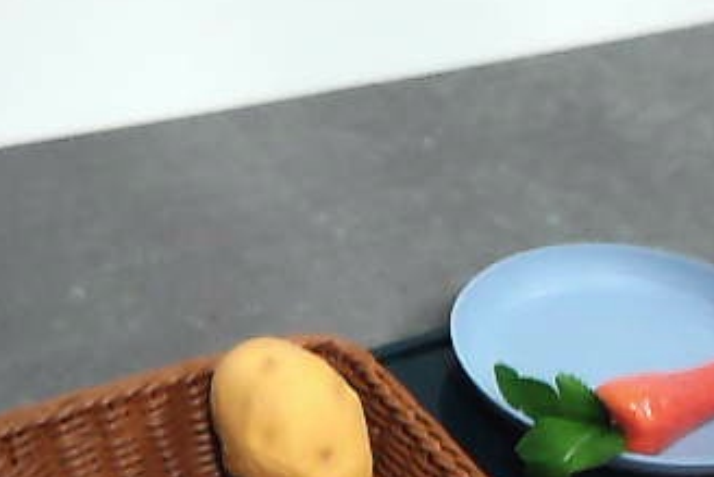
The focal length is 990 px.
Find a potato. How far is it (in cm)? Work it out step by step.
Pixel: (286, 414)
Endpoints: (223, 447), (363, 412)
Apparent size = sqrt((363 - 223)^2 + (447 - 412)^2) = 144 px
Physical size: about 6.1 cm
Distance from the camera = focal length * physical size / apparent size = 990 * 6.1 / 144 = 41.9 cm
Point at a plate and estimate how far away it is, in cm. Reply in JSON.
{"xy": [595, 312], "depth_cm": 60.7}
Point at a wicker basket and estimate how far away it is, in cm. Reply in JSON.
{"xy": [127, 447], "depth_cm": 44.4}
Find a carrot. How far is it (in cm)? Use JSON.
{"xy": [654, 408], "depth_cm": 48.6}
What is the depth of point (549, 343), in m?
0.581
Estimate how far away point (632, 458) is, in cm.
48.1
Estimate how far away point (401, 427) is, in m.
0.431
